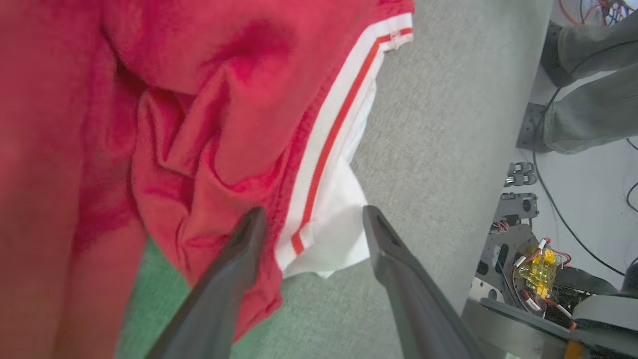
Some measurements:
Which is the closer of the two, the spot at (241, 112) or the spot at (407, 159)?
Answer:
the spot at (241, 112)
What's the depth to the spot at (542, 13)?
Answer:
about 230mm
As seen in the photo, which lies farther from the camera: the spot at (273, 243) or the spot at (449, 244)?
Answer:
the spot at (449, 244)
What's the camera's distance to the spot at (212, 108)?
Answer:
about 89mm
